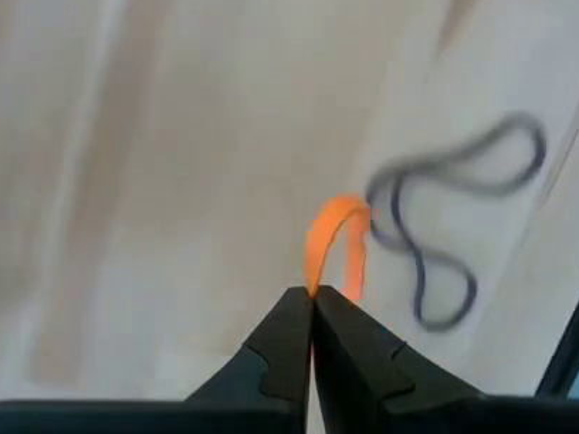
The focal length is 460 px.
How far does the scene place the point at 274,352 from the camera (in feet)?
0.231

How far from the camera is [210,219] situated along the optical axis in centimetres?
15.7

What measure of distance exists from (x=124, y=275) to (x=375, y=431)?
11.4 cm

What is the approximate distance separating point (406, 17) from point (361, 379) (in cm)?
13.6

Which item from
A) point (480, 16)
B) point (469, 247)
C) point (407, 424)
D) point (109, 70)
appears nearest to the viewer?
point (407, 424)

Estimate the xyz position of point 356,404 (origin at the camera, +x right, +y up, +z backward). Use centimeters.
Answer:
(1.0, -2.8, -6.7)

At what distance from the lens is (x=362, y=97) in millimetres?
163

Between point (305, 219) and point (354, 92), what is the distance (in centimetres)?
4.7

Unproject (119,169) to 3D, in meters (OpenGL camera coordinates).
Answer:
(-0.054, 0.015, -0.144)

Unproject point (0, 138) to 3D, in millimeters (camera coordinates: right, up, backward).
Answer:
(-85, 23, -131)

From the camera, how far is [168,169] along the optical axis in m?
0.148

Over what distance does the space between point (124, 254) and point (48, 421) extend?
12.3cm

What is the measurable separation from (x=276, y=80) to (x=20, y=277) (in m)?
0.104

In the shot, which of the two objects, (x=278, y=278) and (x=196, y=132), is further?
(x=278, y=278)

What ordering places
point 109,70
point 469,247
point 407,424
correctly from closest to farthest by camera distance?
point 407,424, point 109,70, point 469,247

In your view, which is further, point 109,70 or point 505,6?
point 505,6

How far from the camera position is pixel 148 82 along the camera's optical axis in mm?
140

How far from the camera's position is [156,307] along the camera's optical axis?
6.22 inches

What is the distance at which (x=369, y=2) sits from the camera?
0.155 metres

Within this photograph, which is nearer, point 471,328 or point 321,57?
point 321,57

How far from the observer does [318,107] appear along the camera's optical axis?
0.159m

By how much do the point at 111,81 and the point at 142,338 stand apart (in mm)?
87

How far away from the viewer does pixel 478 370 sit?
0.213 m
